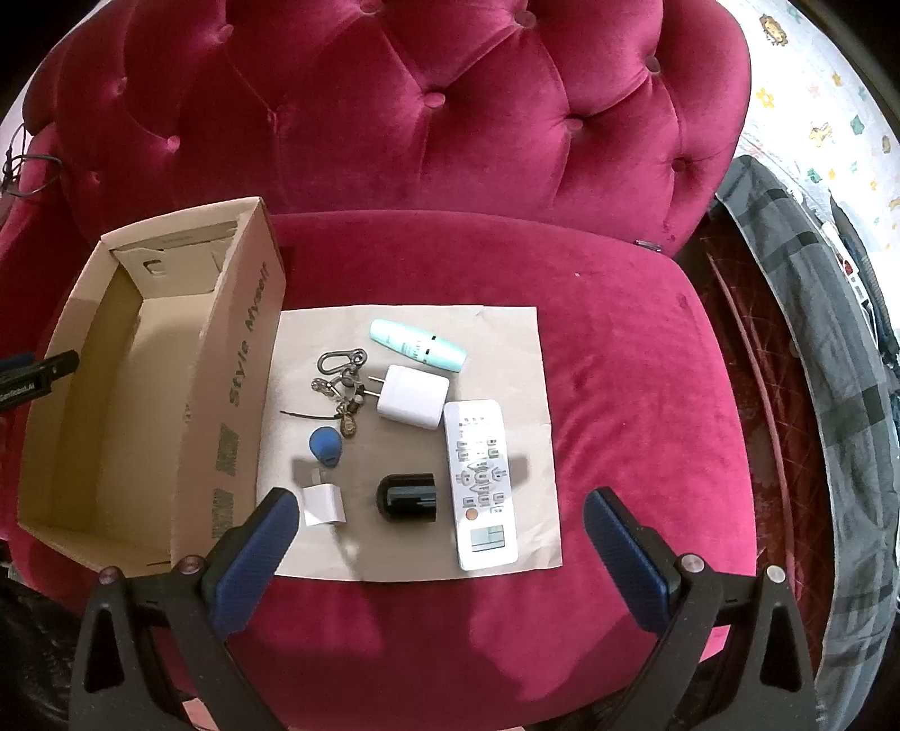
How wide does the hand have to open to take the black cylinder (metres)? Number only.
0.043

Estimate the camera's range to the black cylinder. (Unit: metres) Number only.
0.238

